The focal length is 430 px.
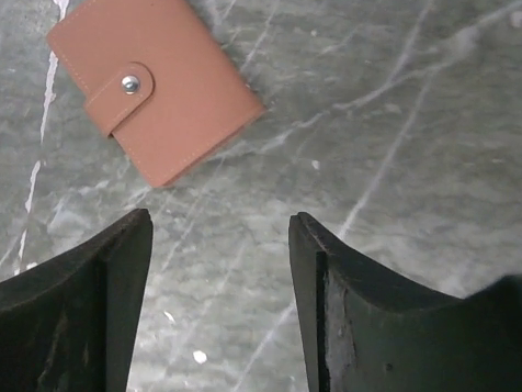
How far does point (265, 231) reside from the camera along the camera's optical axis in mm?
252

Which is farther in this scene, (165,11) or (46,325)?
(165,11)

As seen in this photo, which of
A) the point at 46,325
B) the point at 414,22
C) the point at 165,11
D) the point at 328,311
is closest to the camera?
the point at 46,325

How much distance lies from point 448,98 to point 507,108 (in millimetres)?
34

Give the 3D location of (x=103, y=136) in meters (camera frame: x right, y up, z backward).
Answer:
(-0.092, 0.035, -0.245)

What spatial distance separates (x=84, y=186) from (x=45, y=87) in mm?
62

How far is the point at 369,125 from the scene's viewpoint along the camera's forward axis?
0.814 ft

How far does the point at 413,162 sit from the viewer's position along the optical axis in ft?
0.821

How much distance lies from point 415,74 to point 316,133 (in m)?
0.066

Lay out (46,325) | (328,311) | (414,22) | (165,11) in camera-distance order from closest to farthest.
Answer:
(46,325), (328,311), (165,11), (414,22)

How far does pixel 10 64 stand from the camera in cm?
24.1

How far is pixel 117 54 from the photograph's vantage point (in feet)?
0.723

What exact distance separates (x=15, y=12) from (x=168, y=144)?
0.126m

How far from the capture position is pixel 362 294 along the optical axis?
0.251 feet

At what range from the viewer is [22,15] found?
0.238m

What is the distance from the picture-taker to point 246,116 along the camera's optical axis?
0.737 ft

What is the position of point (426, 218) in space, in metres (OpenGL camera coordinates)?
(0.095, -0.012, -0.253)

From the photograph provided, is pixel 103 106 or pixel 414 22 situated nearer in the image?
pixel 103 106

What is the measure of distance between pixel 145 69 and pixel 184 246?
10.2cm

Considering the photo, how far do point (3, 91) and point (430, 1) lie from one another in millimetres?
254

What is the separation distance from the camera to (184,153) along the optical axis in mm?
226

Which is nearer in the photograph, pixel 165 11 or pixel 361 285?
pixel 361 285

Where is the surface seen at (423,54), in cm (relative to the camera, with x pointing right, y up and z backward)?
(9.2, 8.1, -24.5)
